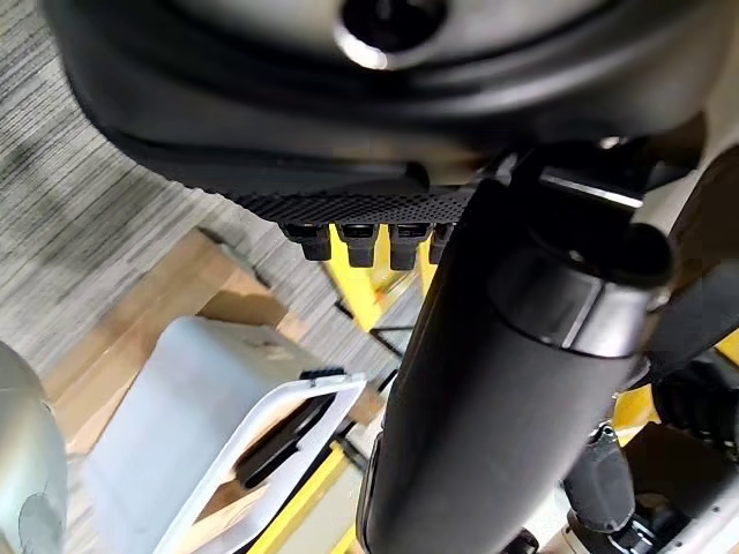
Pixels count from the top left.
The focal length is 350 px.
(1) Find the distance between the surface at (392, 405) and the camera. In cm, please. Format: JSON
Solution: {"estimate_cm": 7.9}
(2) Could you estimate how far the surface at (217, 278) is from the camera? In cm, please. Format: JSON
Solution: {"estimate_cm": 75.6}
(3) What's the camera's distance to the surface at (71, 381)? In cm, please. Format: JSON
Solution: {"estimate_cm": 74.6}
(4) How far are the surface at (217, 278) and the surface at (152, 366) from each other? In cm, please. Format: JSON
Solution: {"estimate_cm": 22.1}
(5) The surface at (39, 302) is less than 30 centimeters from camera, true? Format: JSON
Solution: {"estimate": false}
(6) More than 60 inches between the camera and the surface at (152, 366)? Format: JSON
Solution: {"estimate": false}
